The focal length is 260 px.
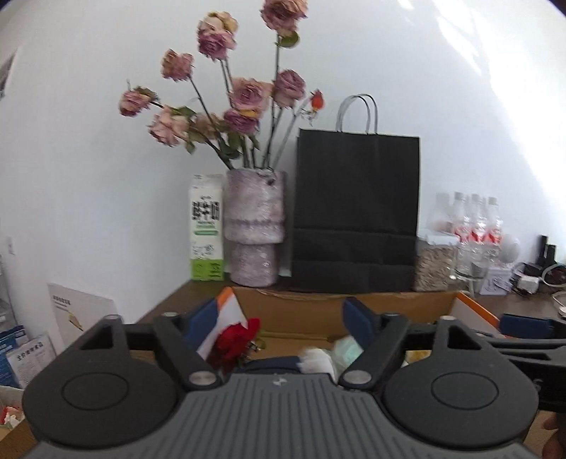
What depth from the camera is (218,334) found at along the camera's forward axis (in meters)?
0.26

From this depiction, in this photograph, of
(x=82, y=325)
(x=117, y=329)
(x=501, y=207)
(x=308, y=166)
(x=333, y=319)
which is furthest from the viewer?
(x=82, y=325)

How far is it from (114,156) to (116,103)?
177 millimetres

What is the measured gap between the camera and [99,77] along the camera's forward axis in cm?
61.9

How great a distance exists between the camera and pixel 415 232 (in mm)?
484

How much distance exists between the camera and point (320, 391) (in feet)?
0.18

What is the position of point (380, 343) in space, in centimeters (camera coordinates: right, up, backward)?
(3.3, -3.5, -7.7)

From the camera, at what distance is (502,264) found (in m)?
0.53

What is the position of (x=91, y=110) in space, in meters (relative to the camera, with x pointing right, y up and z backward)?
(-0.634, 0.421, -0.641)

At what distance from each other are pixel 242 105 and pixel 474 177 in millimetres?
605

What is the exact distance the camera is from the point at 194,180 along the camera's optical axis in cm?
56.1

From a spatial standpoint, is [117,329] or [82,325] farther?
[82,325]

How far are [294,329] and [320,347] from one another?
43 mm

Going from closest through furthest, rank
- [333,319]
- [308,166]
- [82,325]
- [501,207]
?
[333,319] → [308,166] → [501,207] → [82,325]

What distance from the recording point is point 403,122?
0.56 metres

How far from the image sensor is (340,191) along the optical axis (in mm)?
507

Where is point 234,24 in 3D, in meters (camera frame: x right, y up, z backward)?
(-0.089, 0.405, -0.378)

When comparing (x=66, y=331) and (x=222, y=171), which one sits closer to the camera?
(x=222, y=171)

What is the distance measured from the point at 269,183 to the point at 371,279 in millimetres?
284

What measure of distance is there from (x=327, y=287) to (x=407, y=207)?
0.751 ft

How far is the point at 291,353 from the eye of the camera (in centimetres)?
30.8

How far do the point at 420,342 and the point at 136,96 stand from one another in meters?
0.58

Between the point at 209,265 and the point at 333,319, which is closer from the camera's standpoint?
the point at 333,319
